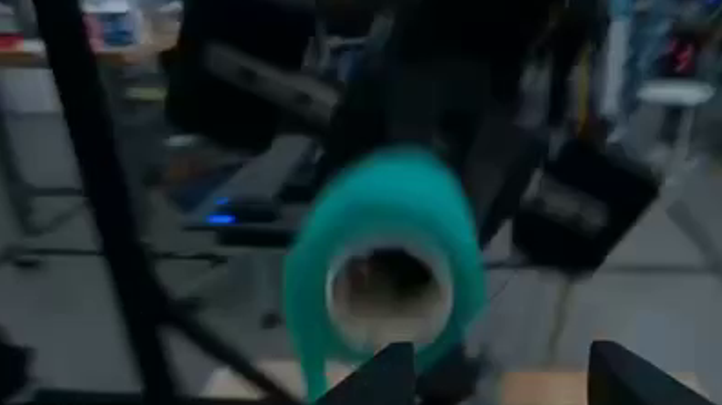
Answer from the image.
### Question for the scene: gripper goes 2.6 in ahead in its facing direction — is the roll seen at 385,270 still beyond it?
No.

